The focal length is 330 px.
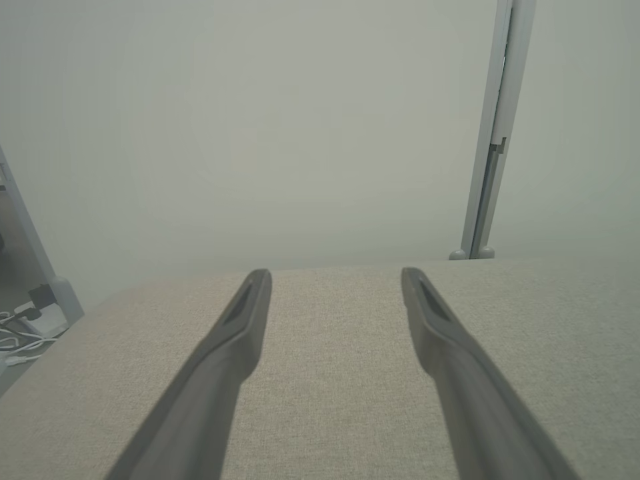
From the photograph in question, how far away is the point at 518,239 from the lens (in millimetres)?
779

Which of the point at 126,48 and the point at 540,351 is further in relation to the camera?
the point at 126,48

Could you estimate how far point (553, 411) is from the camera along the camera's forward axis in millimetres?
235

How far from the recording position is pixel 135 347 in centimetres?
35.5

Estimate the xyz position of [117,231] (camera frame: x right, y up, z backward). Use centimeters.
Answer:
(-44.4, 1.8, -73.9)

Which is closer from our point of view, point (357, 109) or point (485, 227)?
point (357, 109)

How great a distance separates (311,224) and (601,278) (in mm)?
532

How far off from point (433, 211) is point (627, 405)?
550mm

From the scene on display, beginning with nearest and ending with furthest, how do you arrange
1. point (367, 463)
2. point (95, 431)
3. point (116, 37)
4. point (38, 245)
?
point (367, 463) < point (95, 431) < point (116, 37) < point (38, 245)

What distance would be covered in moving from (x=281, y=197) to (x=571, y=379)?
0.592 meters

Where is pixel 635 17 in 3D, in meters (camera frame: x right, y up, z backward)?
(0.619, 0.441, -0.577)

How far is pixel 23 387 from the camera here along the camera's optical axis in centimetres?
32.4

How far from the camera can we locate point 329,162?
69.2cm

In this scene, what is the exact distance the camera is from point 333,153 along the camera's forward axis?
2.251ft

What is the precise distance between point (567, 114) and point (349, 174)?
48.3 centimetres

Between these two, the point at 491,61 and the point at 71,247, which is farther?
the point at 71,247

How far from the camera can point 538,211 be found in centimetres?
74.7

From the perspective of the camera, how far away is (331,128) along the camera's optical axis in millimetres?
667

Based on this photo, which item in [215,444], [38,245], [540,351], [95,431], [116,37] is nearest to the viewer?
[215,444]

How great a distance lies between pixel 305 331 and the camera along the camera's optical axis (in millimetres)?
347

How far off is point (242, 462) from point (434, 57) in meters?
0.699

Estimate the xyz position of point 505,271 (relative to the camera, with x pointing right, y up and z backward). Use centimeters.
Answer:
(26.6, -4.4, -44.4)

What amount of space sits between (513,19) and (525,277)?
1.695ft
